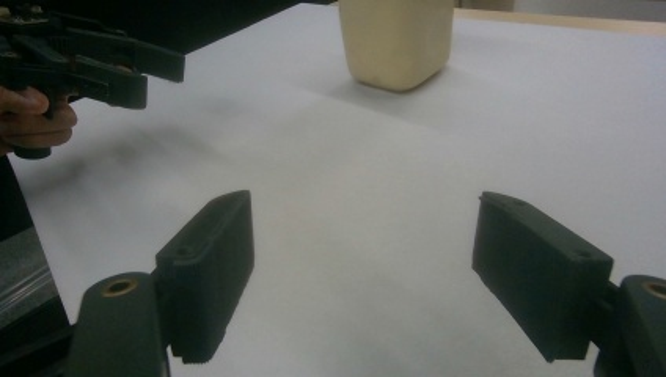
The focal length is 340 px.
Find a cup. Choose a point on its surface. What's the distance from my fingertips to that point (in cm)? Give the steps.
Where the fingertips would meet: pixel (359, 208), depth ≈ 11.2 cm
Cup: pixel (396, 41), depth ≈ 28.5 cm
Forward = object depth − fingertip depth = 28.5 − 11.2 = 17.3 cm
Right of the fingertips ≈ 4.5 cm
Down from the fingertips ≈ -12.9 cm
Distance = √(forward² + right² + down²) = √(17.3² + 4.5² + (-12.9)²) = 22.0 cm
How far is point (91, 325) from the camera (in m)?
0.054
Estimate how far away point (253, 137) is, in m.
0.309
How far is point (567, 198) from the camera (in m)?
0.200
